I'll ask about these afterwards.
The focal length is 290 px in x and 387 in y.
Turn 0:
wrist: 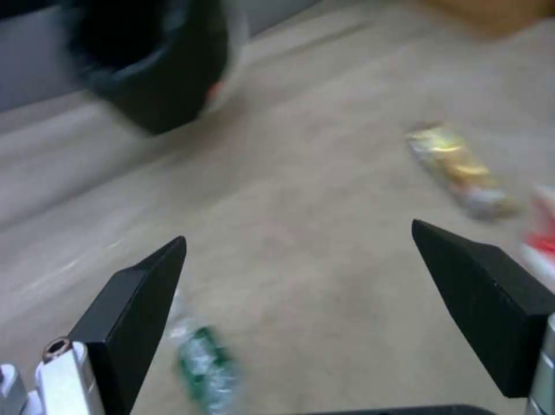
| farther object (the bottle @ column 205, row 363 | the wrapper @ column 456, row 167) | The wrapper. |
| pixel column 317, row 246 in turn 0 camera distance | 49.2 centimetres. |
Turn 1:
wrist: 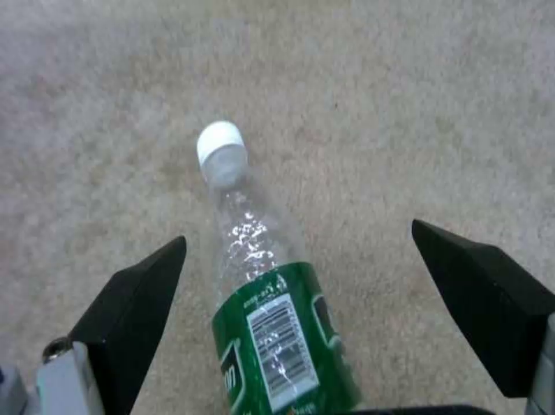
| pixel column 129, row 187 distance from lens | 19.9 centimetres. |
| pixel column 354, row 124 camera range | 22.5 centimetres. |
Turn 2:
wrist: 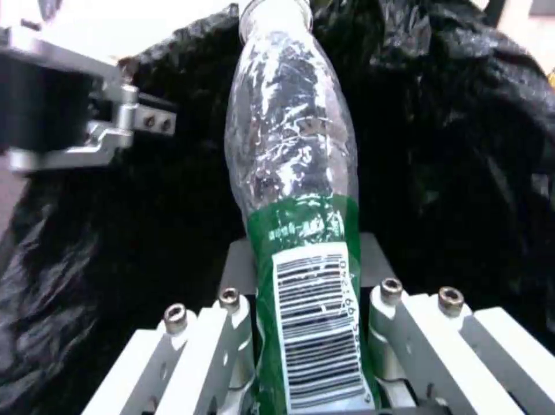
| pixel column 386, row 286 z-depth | 9.1 centimetres. |
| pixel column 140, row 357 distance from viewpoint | 7.5 centimetres. |
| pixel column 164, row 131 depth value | 18.9 centimetres. |
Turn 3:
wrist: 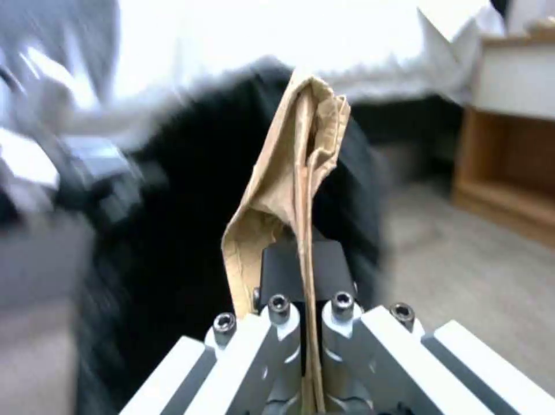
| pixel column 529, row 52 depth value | 79.3 centimetres. |
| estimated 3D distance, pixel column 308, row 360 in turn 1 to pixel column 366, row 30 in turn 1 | 22.9 centimetres. |
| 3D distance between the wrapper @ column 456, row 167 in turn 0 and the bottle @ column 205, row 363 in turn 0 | 52.2 centimetres. |
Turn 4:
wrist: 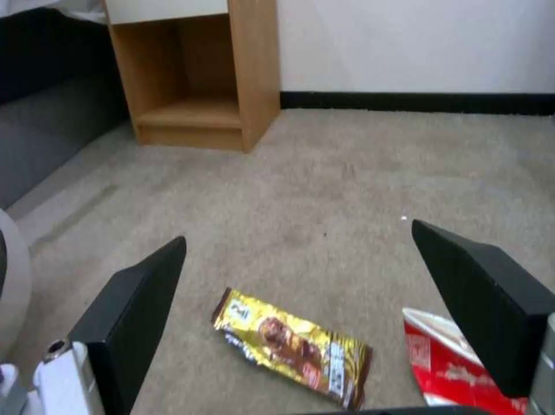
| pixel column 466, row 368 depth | 28.8 centimetres. |
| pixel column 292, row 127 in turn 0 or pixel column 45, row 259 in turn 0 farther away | Pixel column 292, row 127 in turn 0. |
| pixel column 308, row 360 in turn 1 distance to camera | 11.8 centimetres. |
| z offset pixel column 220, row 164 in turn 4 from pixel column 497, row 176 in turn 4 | 15.5 centimetres. |
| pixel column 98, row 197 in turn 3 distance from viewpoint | 25.7 centimetres. |
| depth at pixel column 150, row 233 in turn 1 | 19.0 centimetres. |
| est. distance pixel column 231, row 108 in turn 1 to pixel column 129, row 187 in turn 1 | 8.6 centimetres. |
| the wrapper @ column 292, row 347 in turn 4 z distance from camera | 35.0 centimetres. |
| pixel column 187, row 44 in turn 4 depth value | 106.6 centimetres. |
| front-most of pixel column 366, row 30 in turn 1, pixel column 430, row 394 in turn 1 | Pixel column 430, row 394 in turn 1. |
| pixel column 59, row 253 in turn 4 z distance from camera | 55.0 centimetres. |
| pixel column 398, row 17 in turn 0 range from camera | 98.2 centimetres. |
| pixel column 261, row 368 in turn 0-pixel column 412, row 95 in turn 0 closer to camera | Pixel column 261, row 368 in turn 0. |
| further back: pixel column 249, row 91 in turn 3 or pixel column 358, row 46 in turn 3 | Pixel column 358, row 46 in turn 3. |
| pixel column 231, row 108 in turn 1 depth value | 22.5 centimetres. |
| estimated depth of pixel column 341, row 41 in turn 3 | 68.7 centimetres. |
